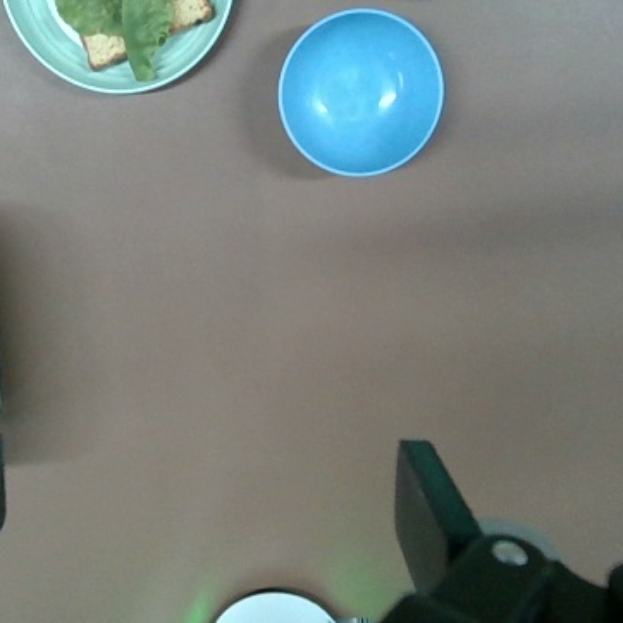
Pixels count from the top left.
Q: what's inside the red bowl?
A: It's blue, not red, and it's empty.
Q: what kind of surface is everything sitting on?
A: It's a plain, smooth brownish-grey surface.
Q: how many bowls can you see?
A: There is one bowl.
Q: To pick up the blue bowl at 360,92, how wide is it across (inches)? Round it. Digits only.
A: 5
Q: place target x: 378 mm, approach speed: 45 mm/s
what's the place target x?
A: The place target x is 378 mm.
